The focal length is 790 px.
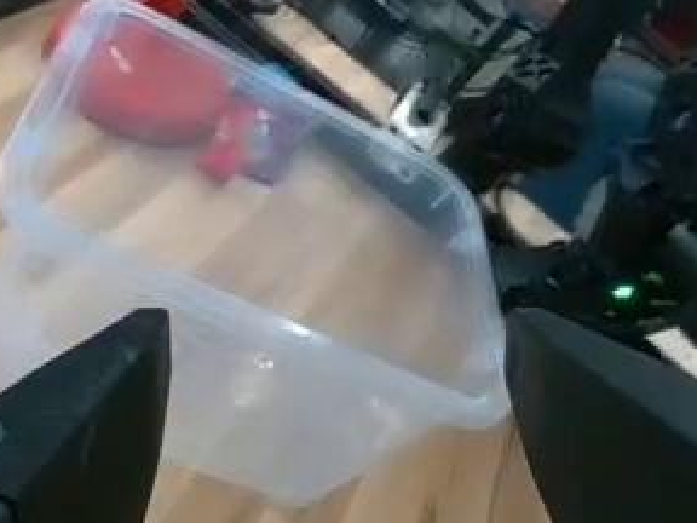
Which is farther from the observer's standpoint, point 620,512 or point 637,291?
point 637,291

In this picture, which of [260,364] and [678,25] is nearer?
[260,364]

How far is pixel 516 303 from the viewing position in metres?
0.58

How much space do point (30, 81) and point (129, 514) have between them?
525 millimetres

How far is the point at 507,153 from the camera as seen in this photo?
2.186 ft

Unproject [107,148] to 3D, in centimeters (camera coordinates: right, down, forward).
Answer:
(-17.3, -8.1, 54.5)

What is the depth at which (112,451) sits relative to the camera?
79 mm

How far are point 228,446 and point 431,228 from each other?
0.18 meters

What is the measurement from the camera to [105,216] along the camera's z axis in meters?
0.50

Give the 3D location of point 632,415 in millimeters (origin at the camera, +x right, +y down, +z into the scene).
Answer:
(28, 15, 80)

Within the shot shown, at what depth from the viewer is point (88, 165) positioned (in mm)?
523

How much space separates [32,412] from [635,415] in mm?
58

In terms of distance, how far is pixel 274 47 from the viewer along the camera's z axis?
74.3 cm

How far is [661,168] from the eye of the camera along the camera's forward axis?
0.52 m

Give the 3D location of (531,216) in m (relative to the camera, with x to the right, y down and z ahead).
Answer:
(0.182, -0.046, 0.811)

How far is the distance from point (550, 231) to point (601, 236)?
0.837 ft

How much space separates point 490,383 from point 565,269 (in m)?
0.22

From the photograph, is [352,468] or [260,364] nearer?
[260,364]

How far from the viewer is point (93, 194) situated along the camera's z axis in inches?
20.05

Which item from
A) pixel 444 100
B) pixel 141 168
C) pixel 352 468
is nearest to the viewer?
pixel 352 468

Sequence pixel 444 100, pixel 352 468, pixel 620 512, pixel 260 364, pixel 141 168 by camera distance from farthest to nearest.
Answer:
1. pixel 444 100
2. pixel 141 168
3. pixel 352 468
4. pixel 260 364
5. pixel 620 512

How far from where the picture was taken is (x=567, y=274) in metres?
0.58
